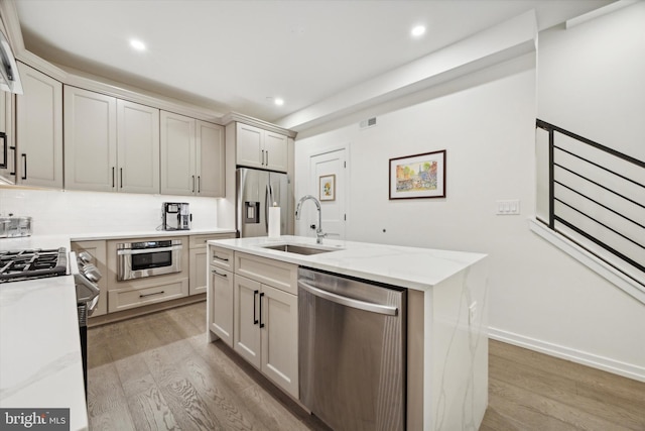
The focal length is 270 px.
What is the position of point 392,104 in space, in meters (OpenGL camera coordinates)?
(0.86, 1.37, -3.31)

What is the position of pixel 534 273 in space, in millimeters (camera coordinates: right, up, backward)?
(1855, -502, -2344)

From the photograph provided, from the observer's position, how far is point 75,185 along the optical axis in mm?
2838

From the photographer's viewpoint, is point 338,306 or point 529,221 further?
point 529,221

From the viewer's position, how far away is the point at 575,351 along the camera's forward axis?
214cm

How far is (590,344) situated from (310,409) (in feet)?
7.37

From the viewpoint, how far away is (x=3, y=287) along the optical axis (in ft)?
2.90

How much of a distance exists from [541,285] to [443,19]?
7.95 feet

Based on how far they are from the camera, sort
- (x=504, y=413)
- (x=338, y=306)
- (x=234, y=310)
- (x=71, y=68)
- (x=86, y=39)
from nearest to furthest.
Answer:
(x=338, y=306)
(x=504, y=413)
(x=234, y=310)
(x=86, y=39)
(x=71, y=68)

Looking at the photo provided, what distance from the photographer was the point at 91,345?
2322 millimetres

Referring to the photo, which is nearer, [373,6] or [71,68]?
[373,6]

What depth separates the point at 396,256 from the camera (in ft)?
4.99

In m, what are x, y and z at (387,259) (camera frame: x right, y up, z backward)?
(0.34, -0.24, -1.42)

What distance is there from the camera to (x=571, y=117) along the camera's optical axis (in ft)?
7.51

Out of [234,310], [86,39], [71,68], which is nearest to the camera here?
[234,310]

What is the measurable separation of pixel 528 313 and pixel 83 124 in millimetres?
4798

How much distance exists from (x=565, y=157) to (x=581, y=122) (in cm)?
30

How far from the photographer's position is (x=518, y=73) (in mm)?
2414

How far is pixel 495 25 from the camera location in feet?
7.70

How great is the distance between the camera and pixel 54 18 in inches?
87.7

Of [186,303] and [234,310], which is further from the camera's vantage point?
[186,303]

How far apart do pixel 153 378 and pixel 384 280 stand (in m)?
1.84

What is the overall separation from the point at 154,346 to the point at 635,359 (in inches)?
146
